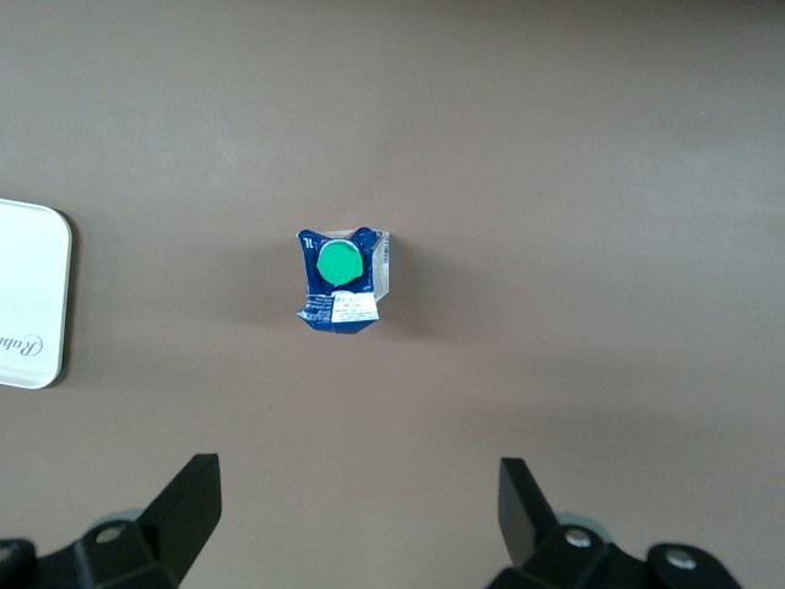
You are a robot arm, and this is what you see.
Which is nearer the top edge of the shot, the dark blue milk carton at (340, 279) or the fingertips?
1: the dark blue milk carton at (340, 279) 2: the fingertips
1
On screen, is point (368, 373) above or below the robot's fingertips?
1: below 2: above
2
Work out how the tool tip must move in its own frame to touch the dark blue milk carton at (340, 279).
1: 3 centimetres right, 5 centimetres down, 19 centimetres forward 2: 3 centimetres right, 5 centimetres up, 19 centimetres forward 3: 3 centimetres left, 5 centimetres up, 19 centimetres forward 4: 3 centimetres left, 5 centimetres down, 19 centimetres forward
3
